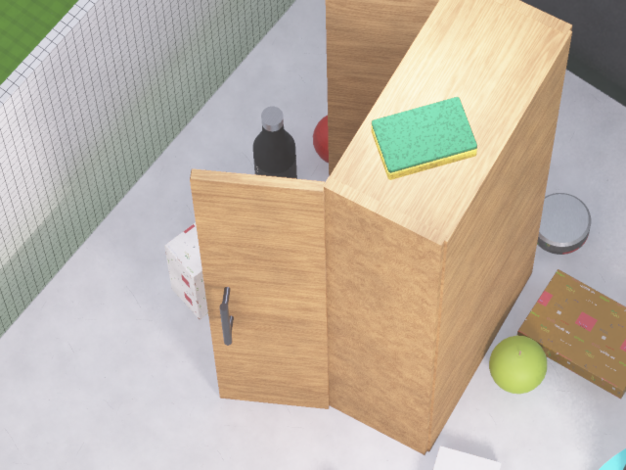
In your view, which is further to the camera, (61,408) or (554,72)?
(61,408)

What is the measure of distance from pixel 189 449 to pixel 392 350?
1.373ft

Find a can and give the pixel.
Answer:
(563, 223)

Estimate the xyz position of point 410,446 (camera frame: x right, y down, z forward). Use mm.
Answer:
(134, 291, 3276)

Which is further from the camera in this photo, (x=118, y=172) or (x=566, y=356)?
(x=118, y=172)

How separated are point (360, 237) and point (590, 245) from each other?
73.5 cm

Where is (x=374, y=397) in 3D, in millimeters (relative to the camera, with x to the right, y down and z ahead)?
(82, 216, 3184)

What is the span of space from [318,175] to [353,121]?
0.992ft

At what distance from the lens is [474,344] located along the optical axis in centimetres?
320.0

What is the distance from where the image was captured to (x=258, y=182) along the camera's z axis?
106.03 inches

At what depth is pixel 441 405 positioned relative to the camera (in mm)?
3182

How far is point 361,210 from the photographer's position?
8.821ft

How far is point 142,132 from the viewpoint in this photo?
3.597 m

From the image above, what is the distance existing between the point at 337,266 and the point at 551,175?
67.9cm

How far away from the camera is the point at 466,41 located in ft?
9.078

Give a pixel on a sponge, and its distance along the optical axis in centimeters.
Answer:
(424, 138), 268.6 centimeters

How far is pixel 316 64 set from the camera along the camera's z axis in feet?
11.612

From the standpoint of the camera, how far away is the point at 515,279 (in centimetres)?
327.2

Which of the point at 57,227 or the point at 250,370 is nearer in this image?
the point at 250,370
